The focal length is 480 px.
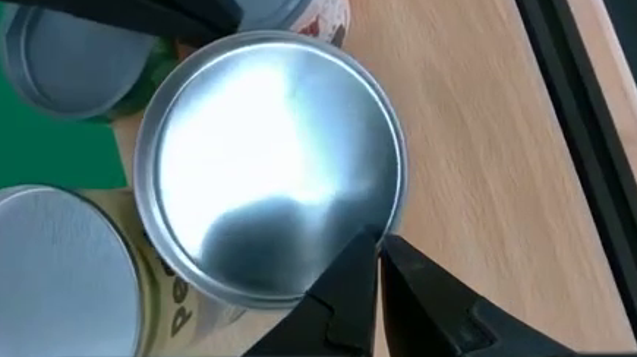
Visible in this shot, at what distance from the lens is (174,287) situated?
14.2cm

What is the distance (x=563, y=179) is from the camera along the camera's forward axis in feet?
0.63

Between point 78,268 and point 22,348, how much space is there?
0.097ft

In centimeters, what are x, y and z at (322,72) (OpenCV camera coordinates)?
(0.1, -2.7, 12.1)

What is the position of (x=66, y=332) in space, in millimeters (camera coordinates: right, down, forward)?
(-70, 43, 136)

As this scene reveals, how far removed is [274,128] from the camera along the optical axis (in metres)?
0.12

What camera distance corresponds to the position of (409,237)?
0.21 metres

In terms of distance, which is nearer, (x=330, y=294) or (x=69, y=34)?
(x=330, y=294)

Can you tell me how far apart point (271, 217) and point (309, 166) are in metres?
0.02

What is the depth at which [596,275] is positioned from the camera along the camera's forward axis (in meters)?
0.19

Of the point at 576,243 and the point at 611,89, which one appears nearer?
the point at 576,243

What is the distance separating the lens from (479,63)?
0.20 metres

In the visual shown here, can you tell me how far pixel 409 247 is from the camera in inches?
3.84

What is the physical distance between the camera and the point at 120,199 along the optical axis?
0.14 meters

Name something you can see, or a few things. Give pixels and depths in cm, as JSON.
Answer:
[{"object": "silver-topped can", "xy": [270, 170], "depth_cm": 12.2}]

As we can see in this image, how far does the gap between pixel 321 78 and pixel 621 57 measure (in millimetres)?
193

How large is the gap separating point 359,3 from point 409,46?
0.099 ft

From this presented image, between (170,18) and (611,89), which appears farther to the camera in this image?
(611,89)
